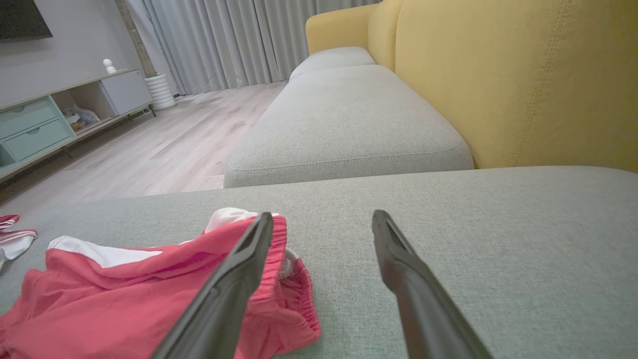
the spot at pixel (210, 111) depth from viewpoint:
8.2 ft
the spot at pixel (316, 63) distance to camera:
5.8 ft
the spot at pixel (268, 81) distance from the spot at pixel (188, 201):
11.5 ft
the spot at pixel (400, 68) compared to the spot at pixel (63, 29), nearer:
the spot at pixel (400, 68)
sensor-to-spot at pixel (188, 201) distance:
1.3 ft
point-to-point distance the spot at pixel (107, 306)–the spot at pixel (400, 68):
4.5 ft
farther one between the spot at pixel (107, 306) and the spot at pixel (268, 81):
the spot at pixel (268, 81)
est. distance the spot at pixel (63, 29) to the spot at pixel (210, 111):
4.6 ft
